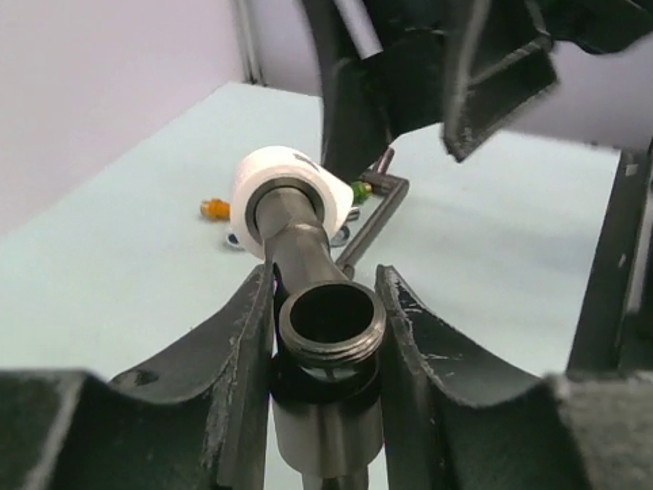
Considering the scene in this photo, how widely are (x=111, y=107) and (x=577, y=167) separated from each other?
2.236ft

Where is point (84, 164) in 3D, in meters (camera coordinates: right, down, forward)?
(-0.358, -0.120, 0.779)

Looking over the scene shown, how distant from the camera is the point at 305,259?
0.151 meters

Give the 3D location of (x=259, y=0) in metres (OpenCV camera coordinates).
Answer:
(-0.123, -0.447, 0.945)

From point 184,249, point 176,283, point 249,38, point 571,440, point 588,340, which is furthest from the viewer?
point 249,38

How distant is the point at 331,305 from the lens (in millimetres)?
122

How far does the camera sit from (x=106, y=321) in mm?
575

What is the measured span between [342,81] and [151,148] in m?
0.641

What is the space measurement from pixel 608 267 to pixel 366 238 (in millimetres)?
269

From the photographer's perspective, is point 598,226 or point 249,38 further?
point 249,38

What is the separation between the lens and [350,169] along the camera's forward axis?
271 millimetres

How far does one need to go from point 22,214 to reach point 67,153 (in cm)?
10.3

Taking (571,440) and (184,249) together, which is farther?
(184,249)

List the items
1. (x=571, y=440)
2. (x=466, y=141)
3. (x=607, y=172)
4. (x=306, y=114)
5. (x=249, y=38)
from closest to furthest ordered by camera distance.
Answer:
(x=571, y=440) < (x=466, y=141) < (x=607, y=172) < (x=306, y=114) < (x=249, y=38)

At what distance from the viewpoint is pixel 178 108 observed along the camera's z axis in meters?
0.913

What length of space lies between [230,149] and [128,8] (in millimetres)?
252

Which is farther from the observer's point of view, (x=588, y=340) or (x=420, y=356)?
(x=588, y=340)

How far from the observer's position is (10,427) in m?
0.033

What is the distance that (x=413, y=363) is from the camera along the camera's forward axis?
81 millimetres

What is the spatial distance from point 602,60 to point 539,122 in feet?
0.437

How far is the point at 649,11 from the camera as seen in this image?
306 mm

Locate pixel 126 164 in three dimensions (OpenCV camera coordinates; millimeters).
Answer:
(-307, -124, 810)

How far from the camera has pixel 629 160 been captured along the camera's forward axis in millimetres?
721
